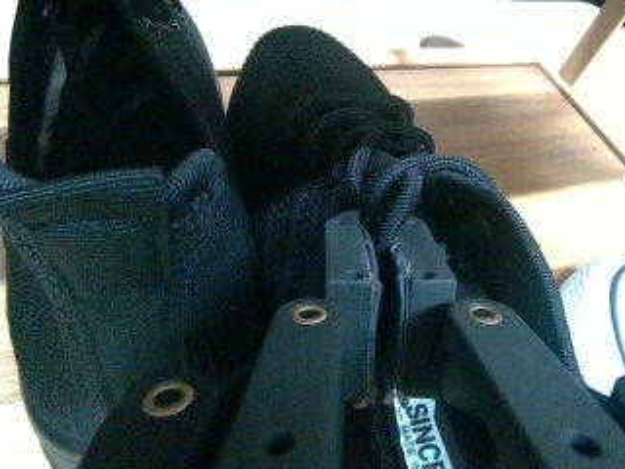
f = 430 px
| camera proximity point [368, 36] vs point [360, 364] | Point [360, 364] |
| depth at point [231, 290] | 4.3 in |
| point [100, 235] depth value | 2.8 in |
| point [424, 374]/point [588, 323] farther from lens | Point [588, 323] |
